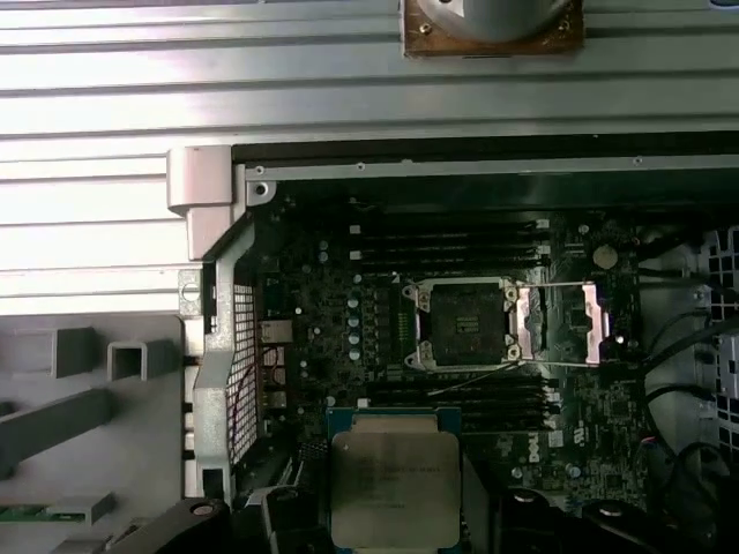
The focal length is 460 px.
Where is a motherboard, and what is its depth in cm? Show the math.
Location: (504, 317)
Opposite edges: (264, 352), (635, 363)
Size in the image = sqrt((635 - 264)^2 + (363 - 352)^2) = 371 px
Actual size ≈ 29.6 cm
Distance from the camera = focal length * actual size / size in the image = 460 * 29.6 / 371 = 36.7 cm
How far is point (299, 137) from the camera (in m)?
0.40
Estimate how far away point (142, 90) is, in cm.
40.1
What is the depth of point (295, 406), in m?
0.36
